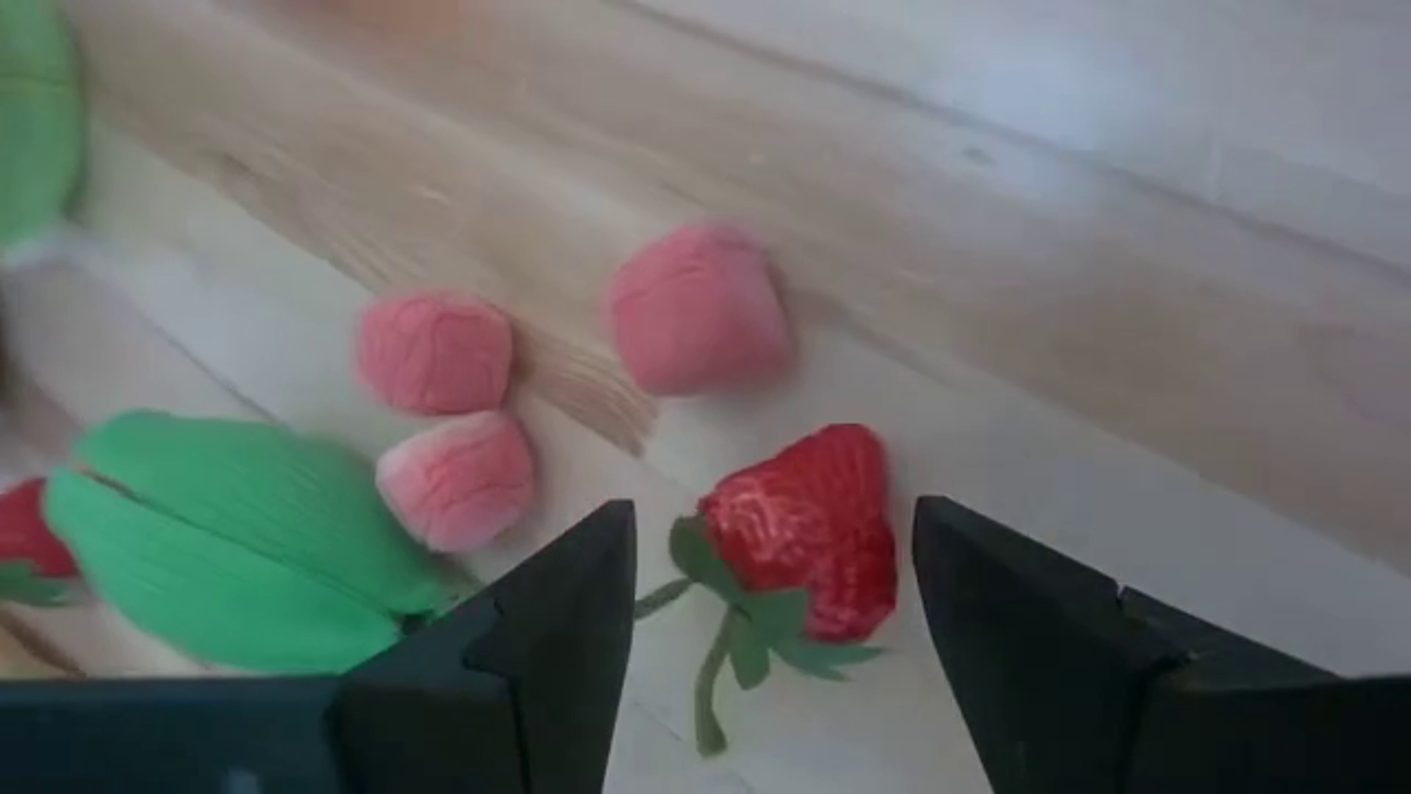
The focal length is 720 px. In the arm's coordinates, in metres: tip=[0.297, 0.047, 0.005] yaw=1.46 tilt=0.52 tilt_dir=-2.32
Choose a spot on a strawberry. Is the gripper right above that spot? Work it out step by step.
Strawberry: at (812, 530)
Where the gripper would land: (777, 523)
Gap right in the image ≈ 0.007 m
Gap up in the image ≈ 0.001 m
Image right, in the arm's axes = (cos(yaw), sin(yaw)) = (cos(1.46), sin(1.46)) = (0.111, 0.994)
Image up, in the arm's axes = (-sin(yaw), cos(yaw)) = (-0.994, 0.111)
Move = gap right × image right + gap up × image up = 0.007 × (0.111, 0.994) + 0.001 × (-0.994, 0.111) = (0.000, 0.007) m
New position = tip + move = (0.297, 0.047) + (0.000, 0.007) = (0.297, 0.054) m
Length of the move = √(0.000² + 0.007²) = 0.007 m
Lined up (within 0.02 m)? 0.007 < 0.02, so yes
